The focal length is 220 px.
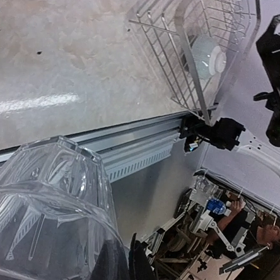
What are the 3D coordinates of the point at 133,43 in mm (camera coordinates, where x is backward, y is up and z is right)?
(-355, 163, -9)

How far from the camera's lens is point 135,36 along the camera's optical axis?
1.157 ft

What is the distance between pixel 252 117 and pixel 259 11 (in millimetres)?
379

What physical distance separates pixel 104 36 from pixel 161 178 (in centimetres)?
45.8

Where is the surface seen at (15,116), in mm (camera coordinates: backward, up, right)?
(-249, 30, -155)

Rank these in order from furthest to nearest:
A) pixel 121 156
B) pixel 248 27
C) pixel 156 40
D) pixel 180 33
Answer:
pixel 248 27
pixel 121 156
pixel 156 40
pixel 180 33

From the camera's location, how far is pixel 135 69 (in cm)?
38.6

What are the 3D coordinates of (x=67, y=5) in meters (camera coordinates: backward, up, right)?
(-0.237, 0.172, -0.088)

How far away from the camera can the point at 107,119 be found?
1.255 ft

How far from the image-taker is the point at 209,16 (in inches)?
20.52

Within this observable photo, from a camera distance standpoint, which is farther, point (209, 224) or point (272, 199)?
point (209, 224)

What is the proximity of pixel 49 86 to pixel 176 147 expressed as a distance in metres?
0.446

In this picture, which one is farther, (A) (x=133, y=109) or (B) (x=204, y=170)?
(B) (x=204, y=170)

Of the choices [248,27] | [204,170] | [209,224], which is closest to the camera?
[248,27]

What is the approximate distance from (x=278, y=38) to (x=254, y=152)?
0.391 metres

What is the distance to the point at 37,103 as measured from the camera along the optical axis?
0.266 m

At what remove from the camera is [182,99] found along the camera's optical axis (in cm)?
56.9

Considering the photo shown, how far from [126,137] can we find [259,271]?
3841 mm

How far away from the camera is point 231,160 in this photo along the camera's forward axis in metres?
0.846

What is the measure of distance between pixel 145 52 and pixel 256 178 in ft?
2.213

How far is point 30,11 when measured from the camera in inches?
8.07

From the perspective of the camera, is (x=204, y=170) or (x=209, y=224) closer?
(x=204, y=170)

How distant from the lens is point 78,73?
29.7 cm
